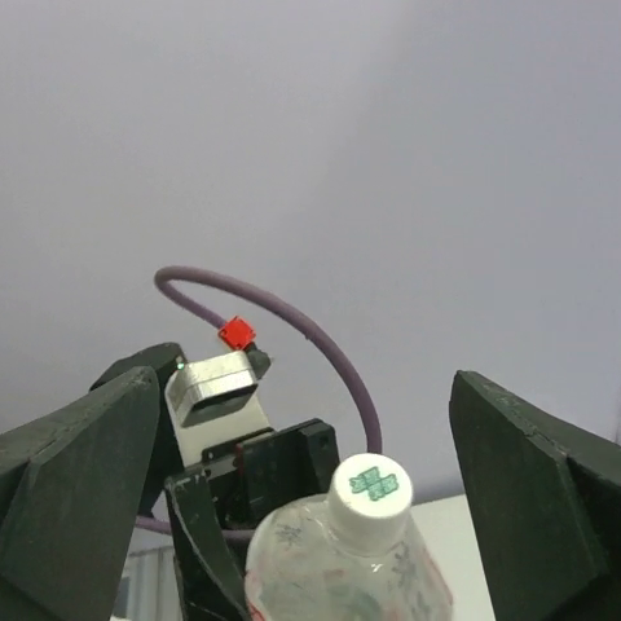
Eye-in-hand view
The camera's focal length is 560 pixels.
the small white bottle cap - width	3 centimetres
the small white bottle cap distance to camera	21 centimetres
